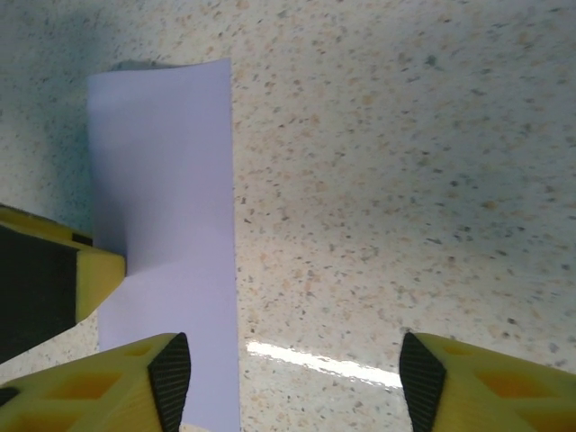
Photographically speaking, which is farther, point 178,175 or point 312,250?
point 178,175

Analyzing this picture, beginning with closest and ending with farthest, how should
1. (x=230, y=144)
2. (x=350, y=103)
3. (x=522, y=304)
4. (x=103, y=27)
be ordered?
1. (x=522, y=304)
2. (x=350, y=103)
3. (x=230, y=144)
4. (x=103, y=27)

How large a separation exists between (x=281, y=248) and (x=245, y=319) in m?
0.042

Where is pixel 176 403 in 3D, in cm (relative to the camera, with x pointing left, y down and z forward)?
(2.7, 4.5, 8.5)

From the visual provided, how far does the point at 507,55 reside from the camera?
0.122 metres

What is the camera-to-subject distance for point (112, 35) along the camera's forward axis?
213 millimetres

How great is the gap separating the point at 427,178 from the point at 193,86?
128 mm

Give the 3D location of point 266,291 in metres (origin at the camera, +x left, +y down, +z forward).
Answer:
(0.011, 0.035, 0.171)

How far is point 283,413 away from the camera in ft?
0.557

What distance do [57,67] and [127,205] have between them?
4.62 inches

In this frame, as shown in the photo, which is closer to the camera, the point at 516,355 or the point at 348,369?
the point at 516,355

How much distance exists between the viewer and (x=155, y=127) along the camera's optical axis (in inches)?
7.88

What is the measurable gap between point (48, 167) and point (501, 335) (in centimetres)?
29.0

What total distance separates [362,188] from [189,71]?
0.114 meters

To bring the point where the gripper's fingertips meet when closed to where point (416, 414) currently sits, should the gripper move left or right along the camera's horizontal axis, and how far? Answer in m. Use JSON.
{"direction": "right", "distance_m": 0.029}

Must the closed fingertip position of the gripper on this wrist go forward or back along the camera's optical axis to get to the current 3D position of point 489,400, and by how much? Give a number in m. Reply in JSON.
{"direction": "back", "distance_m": 0.034}

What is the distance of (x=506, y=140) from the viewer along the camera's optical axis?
0.123m

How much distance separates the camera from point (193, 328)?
0.193 m

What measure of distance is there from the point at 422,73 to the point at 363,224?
0.063 meters

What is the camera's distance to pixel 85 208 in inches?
9.14

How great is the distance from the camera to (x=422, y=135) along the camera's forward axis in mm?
135

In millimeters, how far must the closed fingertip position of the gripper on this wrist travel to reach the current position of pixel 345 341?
68

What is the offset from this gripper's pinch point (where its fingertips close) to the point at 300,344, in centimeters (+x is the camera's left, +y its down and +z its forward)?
(-0.4, 2.3, 7.1)

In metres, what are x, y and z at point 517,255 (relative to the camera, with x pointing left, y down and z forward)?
(-0.080, 0.012, 0.123)

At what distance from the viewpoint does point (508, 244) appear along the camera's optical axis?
124 millimetres

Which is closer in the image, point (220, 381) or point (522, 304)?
point (522, 304)

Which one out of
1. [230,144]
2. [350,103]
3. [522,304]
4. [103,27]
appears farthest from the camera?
[103,27]
